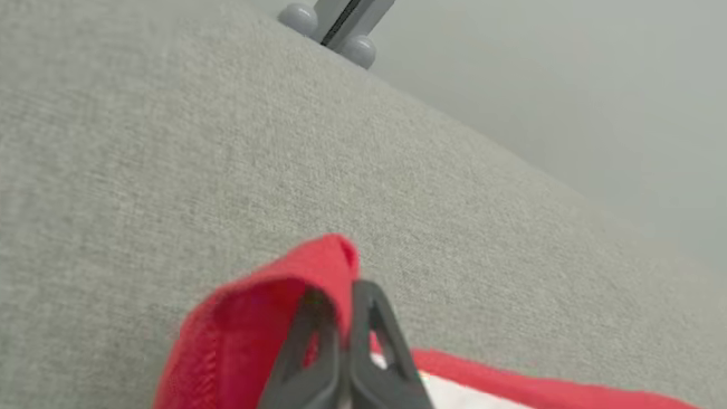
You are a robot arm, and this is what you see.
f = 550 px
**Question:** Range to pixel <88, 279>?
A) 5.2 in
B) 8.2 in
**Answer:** A)

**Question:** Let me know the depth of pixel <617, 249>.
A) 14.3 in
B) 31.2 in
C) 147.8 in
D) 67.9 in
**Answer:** A)

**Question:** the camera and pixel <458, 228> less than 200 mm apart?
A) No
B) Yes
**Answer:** A)

